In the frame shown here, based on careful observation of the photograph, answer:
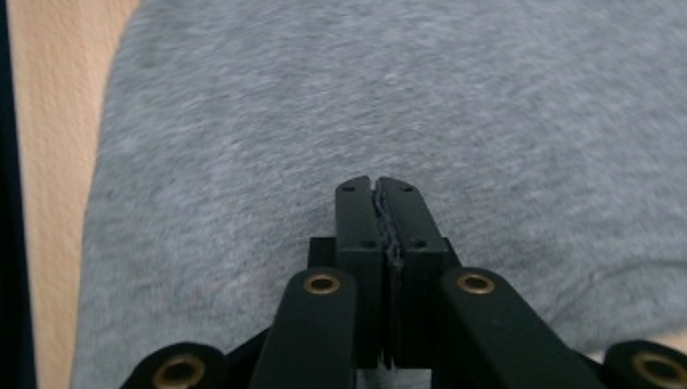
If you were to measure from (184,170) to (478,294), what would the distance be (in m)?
0.110

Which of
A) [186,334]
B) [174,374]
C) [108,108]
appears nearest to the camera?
[174,374]

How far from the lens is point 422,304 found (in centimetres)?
7.7

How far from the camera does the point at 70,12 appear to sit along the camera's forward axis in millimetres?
164

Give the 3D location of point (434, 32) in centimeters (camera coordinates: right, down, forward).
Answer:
(3.5, -6.3, 16.8)

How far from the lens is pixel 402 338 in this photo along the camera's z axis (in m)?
0.080

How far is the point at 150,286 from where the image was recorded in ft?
0.437

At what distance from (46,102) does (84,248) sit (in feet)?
0.190

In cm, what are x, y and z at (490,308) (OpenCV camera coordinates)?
(2.2, 1.7, 6.4)

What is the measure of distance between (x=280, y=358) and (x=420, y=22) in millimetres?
149

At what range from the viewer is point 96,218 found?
142mm

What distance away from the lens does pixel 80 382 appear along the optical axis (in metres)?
0.125

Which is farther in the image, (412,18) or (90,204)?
(412,18)

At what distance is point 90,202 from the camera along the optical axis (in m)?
0.143

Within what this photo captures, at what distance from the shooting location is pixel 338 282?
0.070m

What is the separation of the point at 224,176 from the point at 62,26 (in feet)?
0.298

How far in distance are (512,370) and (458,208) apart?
10.1cm

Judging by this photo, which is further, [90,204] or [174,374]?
[90,204]

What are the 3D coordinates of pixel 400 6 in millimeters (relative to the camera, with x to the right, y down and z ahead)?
(22, -74, 170)

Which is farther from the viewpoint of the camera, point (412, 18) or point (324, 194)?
point (412, 18)

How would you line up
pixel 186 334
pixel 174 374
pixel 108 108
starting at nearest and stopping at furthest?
pixel 174 374 < pixel 186 334 < pixel 108 108

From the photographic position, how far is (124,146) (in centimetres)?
15.0
